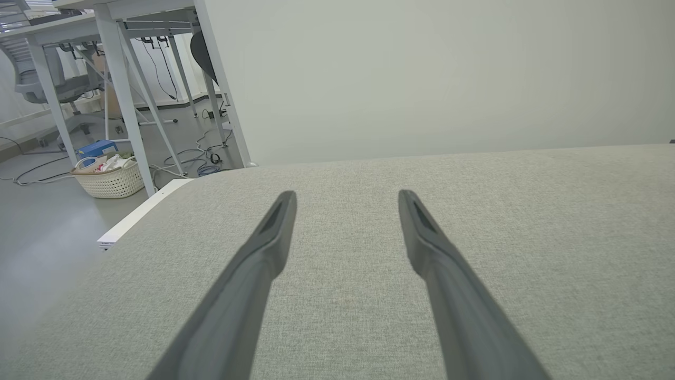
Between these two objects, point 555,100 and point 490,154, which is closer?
point 490,154

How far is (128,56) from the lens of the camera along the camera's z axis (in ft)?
3.751

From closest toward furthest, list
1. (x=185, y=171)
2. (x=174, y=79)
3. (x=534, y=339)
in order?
(x=534, y=339), (x=185, y=171), (x=174, y=79)

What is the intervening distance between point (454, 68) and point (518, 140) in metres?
0.264

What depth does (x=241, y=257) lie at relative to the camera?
7.3cm

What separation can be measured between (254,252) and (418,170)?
1.268 feet

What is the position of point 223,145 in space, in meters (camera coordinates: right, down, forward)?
(-0.786, -0.246, 1.764)

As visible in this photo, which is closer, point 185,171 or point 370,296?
point 370,296

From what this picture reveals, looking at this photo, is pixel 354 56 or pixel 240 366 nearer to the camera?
pixel 240 366

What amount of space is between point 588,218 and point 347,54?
551mm

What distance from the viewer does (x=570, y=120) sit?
62.5 centimetres

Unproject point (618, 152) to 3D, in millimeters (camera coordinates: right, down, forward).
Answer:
(493, -51, 431)

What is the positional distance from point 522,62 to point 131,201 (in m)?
1.696

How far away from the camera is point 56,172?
69.09 inches

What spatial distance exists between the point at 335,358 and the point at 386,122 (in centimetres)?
59.7

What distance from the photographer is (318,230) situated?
316 millimetres

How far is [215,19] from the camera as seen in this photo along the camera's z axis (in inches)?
24.31

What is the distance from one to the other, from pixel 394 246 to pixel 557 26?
623 mm

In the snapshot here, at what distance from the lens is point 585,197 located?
1.043ft

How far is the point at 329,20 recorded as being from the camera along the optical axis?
58.7cm

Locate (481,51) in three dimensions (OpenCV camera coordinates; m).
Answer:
(0.325, -0.295, 0.577)

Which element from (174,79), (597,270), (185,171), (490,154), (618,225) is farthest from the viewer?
(174,79)

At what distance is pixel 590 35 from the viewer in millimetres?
525
